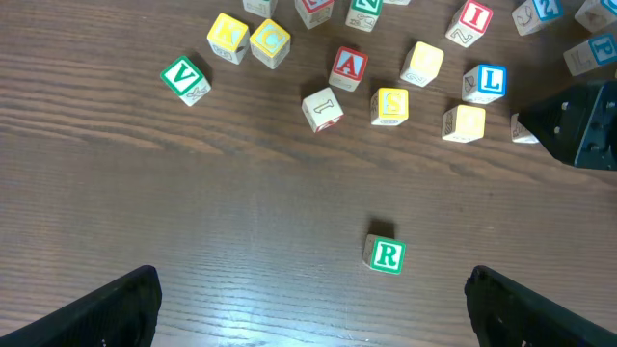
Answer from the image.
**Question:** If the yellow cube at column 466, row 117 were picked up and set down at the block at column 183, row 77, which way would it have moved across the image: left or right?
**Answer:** left

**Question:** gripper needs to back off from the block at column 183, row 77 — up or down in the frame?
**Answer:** down

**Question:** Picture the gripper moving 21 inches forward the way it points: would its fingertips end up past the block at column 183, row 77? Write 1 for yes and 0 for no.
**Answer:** 1

